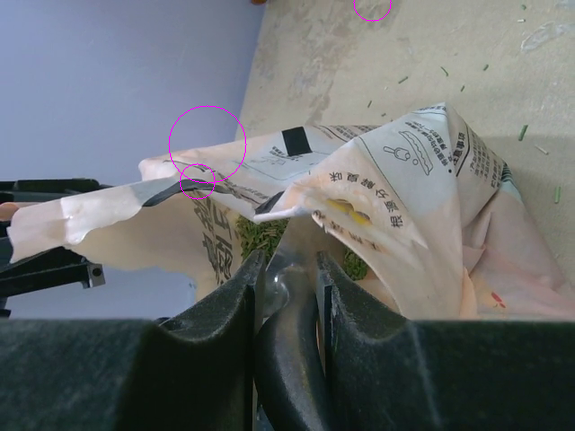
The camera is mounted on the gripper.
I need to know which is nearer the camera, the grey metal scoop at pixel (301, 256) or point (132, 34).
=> The grey metal scoop at pixel (301, 256)
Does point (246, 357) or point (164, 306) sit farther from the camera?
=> Point (164, 306)
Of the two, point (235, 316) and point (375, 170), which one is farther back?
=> Point (375, 170)
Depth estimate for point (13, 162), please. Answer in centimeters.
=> 57 cm
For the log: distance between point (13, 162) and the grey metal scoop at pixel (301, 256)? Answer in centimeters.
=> 63 cm
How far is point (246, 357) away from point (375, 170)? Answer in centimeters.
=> 10 cm
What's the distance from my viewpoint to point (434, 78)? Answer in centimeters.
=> 29 cm
